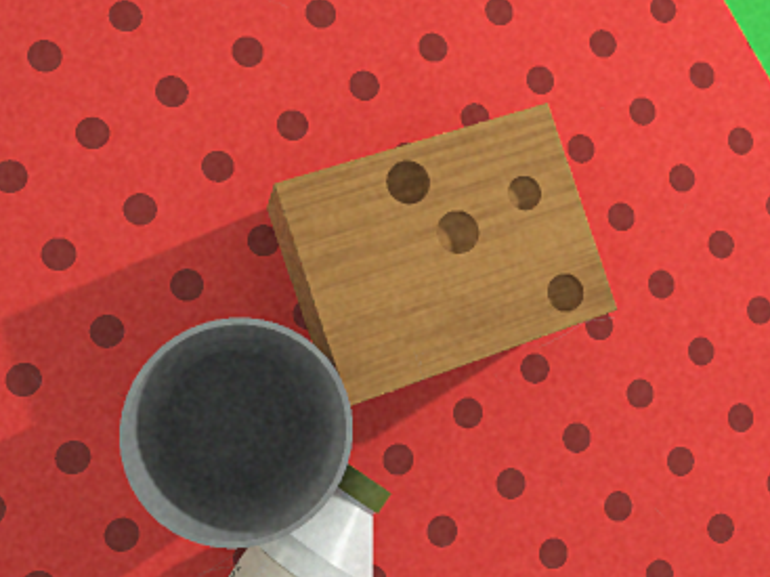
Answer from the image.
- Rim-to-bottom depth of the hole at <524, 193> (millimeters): 7
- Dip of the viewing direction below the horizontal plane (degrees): 79
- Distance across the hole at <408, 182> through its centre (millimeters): 23
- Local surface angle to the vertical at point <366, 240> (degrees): 90
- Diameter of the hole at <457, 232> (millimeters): 23
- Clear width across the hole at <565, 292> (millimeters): 21
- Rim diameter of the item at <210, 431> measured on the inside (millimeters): 93
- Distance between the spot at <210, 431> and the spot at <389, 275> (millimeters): 142
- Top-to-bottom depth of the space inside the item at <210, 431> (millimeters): 134
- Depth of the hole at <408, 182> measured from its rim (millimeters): 14
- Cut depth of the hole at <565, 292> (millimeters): 9
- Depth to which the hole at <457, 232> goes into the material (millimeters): 8
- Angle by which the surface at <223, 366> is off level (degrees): 1
